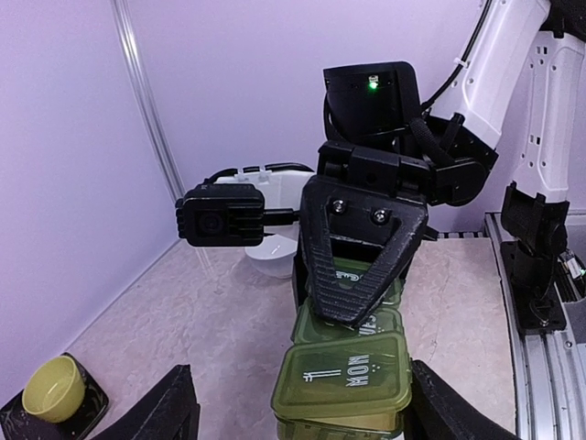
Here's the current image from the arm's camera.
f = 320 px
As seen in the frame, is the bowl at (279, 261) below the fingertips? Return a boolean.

False.

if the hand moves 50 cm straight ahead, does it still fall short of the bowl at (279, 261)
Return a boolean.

False

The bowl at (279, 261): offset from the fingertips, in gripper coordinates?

Left by 2.2 cm, down by 19.2 cm, forward by 36.2 cm.

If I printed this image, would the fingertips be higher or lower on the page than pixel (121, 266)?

Lower.

